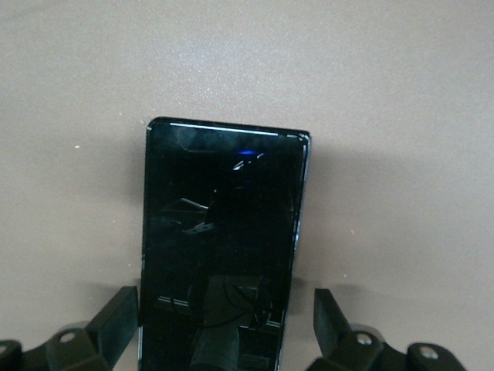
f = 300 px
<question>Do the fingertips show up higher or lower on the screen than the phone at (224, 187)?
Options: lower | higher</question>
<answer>lower</answer>
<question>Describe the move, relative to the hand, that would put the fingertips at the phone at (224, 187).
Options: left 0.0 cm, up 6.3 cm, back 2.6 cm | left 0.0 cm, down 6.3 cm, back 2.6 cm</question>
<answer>left 0.0 cm, up 6.3 cm, back 2.6 cm</answer>
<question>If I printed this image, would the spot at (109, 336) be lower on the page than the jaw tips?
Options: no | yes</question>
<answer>yes</answer>
